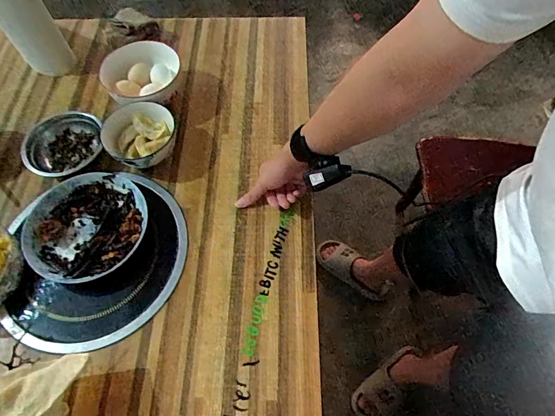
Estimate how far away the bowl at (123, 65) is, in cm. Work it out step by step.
Opposite edges: (99, 72), (179, 72)
Real span ≈ 16.1 cm
Span in the image = 179 - 99 = 80 px
Focal length ≈ 370 px
Depth = focal length · real span / span in the image = 370 · 16.1 / 80 = 74.5 cm
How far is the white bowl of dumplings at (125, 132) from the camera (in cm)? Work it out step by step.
Opposite edges: (100, 135), (176, 135)
Real span ≈ 14.2 cm
Span in the image = 176 - 100 = 76 px
Depth = focal length · real span / span in the image = 370 · 14.2 / 76 = 69.1 cm
